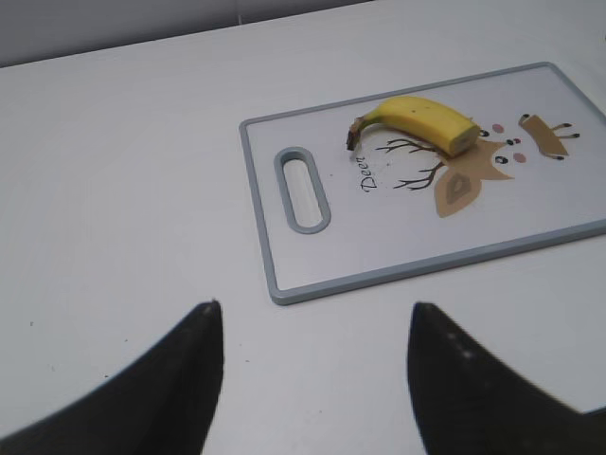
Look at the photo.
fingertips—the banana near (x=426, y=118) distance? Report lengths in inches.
14.6 inches

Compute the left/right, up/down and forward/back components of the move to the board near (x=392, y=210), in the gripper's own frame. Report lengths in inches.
Right by 2.9 inches, down by 2.9 inches, forward by 11.5 inches

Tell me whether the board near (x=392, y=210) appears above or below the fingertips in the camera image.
Above

